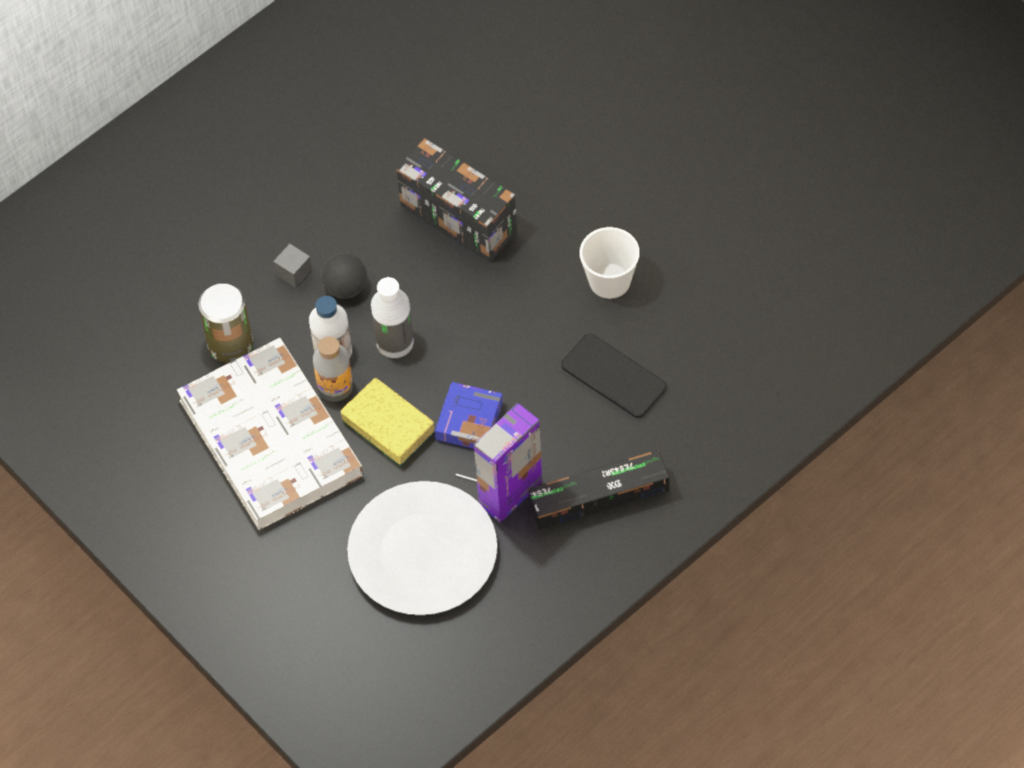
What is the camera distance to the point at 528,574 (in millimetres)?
4481

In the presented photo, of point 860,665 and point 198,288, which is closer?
point 198,288

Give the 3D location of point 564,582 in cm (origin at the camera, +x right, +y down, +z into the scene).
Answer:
(7.3, 27.6, 447.3)

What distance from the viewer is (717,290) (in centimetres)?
470.2

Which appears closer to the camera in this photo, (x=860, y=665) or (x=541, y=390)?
(x=541, y=390)

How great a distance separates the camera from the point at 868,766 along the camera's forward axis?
496.9 cm

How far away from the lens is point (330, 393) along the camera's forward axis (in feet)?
15.12

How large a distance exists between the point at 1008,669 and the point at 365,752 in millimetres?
1195

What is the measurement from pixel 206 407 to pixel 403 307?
316 millimetres

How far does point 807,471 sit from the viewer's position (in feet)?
17.16

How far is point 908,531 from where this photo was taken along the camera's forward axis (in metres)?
5.17

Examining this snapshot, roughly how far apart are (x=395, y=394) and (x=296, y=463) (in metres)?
0.18

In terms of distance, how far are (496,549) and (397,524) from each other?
0.15m

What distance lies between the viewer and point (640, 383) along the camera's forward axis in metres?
4.62

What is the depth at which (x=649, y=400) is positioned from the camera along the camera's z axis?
4604mm

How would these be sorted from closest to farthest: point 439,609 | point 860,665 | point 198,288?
point 439,609, point 198,288, point 860,665

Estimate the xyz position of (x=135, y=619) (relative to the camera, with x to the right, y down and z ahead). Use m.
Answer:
(-0.600, 0.375, 5.137)
